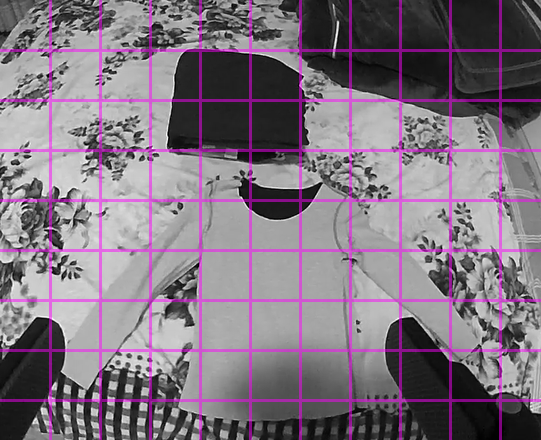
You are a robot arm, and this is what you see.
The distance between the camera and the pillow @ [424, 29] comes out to 38.6 inches.
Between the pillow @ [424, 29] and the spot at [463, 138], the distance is 13.0 inches.
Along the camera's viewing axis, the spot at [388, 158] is 37.5 inches out.
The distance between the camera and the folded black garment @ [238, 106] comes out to 32.0 inches.
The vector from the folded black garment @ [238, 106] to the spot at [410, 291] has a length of 21.1 inches.
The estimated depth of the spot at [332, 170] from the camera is 35.8 inches.
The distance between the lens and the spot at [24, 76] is 37.3 inches.
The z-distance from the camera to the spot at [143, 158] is 33.5 inches.
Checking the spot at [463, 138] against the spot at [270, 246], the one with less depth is the spot at [270, 246].
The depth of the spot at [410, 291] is 30.6 inches.
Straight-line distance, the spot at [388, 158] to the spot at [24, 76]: 41.9 inches.
